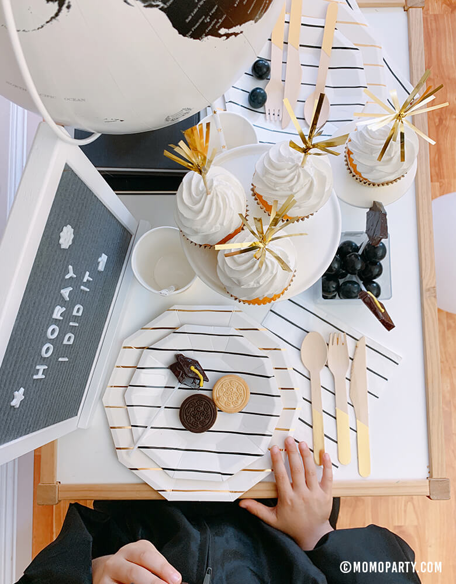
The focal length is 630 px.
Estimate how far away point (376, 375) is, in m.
0.745
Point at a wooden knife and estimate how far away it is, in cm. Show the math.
Position in the image: (361, 405)
Opposite edges: (359, 339), (364, 475)
Size in the image = sqrt((364 - 359)**2 + (475 - 339)**2) = 136 px
Physical size ~ 16.0 cm
Depth = focal length * physical size / size in the image = 630 * 16.0 / 136 = 74.1 cm
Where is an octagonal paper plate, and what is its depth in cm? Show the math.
Position in the image: (125, 426)
Opposite edges: (161, 493), (238, 309)
Size in the image = sqrt((238 - 161)**2 + (493 - 309)**2) = 199 px
Physical size ~ 23.2 cm
Depth = focal length * physical size / size in the image = 630 * 23.2 / 199 = 73.4 cm
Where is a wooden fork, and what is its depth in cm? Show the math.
Position in the image: (341, 392)
Opposite edges: (335, 333), (344, 463)
Size in the image = sqrt((344 - 335)**2 + (463 - 333)**2) = 130 px
Physical size ~ 15.4 cm
Depth = focal length * physical size / size in the image = 630 * 15.4 / 130 = 74.6 cm
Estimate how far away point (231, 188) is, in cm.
61.7
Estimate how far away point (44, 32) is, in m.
0.417
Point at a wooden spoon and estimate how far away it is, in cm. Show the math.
Position in the image: (314, 367)
Opposite edges: (314, 332), (320, 463)
Size in the image = sqrt((320 - 314)**2 + (463 - 332)**2) = 131 px
Physical size ~ 15.5 cm
Depth = focal length * physical size / size in the image = 630 * 15.5 / 131 = 74.5 cm
